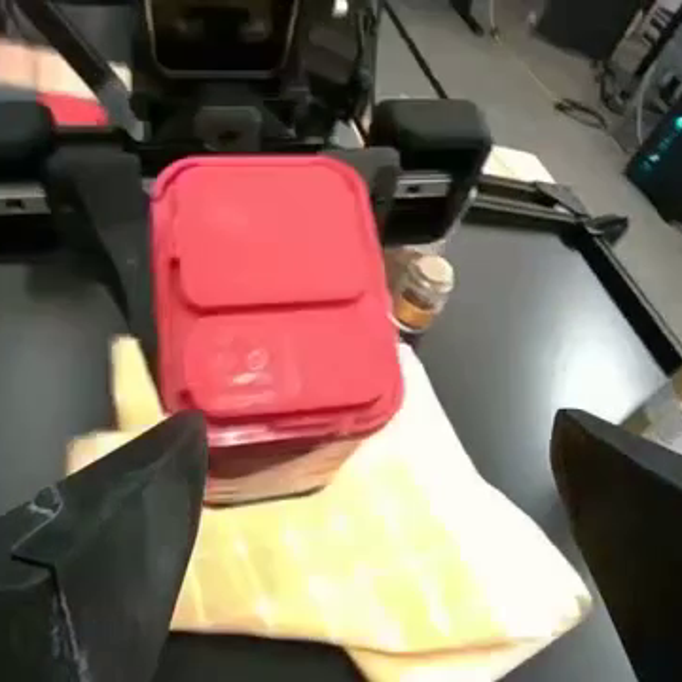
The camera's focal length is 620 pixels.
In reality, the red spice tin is 5.0 centimeters wide.
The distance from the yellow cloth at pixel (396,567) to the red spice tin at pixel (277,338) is 25.5 centimeters.
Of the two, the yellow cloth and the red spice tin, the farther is the yellow cloth.
